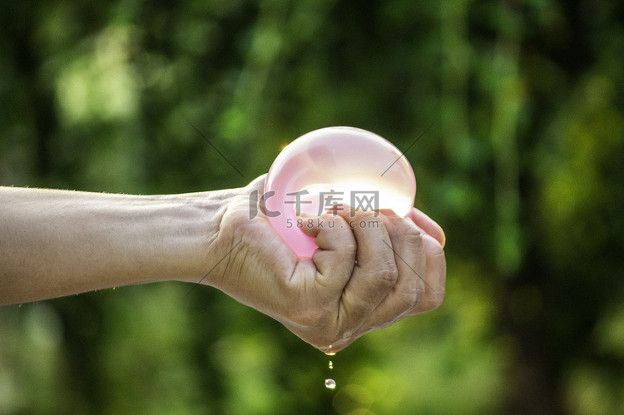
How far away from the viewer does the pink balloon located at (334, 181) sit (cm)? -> 35.6 centimeters
